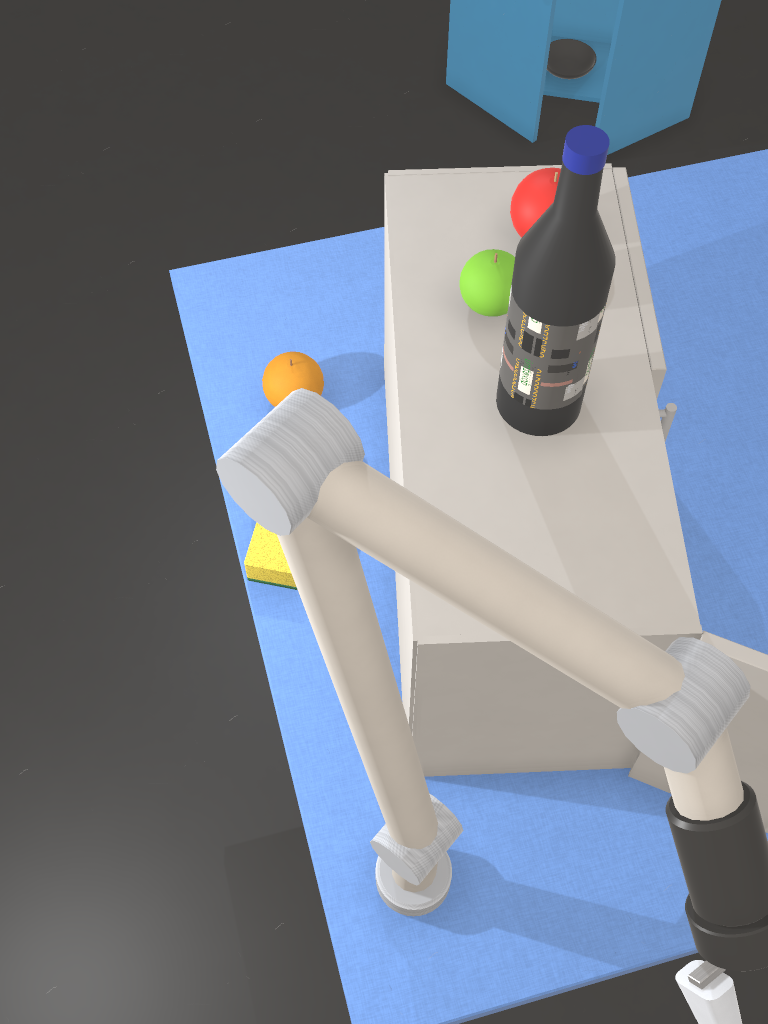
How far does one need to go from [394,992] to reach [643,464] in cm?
54.3

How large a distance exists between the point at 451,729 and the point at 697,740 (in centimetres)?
44.3

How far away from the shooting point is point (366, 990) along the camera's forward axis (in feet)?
3.73

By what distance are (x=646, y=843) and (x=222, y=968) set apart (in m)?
0.98

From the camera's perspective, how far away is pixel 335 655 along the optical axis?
2.602 feet

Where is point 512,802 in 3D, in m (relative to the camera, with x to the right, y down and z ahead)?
(0.130, 0.294, 1.230)

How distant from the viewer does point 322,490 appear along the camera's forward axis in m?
0.66

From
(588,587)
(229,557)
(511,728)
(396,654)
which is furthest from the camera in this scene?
(229,557)

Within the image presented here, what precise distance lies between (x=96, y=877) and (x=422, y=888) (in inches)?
40.70

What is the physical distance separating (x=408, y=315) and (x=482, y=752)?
1.407 feet

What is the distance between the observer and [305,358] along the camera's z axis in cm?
143.9

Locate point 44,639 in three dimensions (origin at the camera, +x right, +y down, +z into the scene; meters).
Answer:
(-0.623, 0.234, 2.226)

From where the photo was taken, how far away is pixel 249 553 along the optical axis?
133.0cm

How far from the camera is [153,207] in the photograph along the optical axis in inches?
109.39

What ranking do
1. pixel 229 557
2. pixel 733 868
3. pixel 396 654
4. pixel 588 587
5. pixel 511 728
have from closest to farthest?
pixel 733 868, pixel 588 587, pixel 511 728, pixel 396 654, pixel 229 557

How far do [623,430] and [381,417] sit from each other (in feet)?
1.51

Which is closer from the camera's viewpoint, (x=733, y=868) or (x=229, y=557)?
(x=733, y=868)

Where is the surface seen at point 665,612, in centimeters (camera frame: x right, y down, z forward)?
(22.7, 8.1, 97.8)

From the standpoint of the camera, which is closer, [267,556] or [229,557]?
[267,556]

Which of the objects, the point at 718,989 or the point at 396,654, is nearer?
the point at 718,989

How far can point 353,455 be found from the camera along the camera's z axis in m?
0.67

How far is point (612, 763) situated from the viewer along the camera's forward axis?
1.23m

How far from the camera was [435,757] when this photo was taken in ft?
3.92
